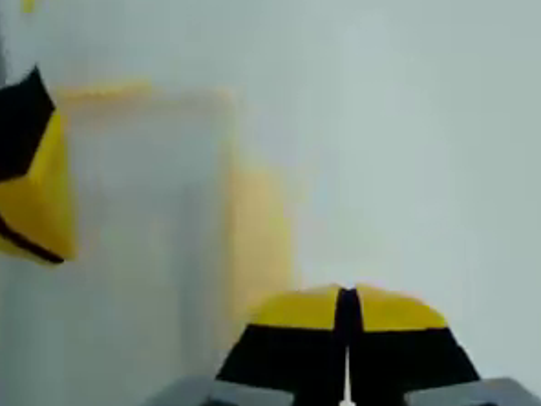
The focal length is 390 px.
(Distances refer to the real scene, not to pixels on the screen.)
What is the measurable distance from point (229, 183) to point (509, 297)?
0.167m

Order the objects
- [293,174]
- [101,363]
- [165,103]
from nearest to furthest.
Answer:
1. [101,363]
2. [293,174]
3. [165,103]

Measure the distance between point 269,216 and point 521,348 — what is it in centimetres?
15.3

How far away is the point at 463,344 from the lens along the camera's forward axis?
167 millimetres

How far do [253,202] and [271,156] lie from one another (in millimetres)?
31

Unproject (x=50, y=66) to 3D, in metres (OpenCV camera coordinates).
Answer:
(-0.196, -0.102, 0.278)

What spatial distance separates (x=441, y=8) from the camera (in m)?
0.284

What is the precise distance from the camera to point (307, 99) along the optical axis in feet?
0.798

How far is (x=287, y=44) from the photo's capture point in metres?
0.269

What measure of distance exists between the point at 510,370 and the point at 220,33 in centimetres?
29.8

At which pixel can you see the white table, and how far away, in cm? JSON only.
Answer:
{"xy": [476, 42], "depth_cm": 26.2}

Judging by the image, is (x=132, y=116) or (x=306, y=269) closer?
(x=306, y=269)

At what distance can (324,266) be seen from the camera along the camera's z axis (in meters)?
0.194

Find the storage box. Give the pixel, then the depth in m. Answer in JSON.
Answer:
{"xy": [136, 280], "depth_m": 0.196}

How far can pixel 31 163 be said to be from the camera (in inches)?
3.09

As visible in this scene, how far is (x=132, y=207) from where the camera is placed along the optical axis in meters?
0.216

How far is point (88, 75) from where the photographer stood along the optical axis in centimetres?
26.8

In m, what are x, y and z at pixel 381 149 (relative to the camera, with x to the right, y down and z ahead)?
(0.066, -0.032, 0.223)
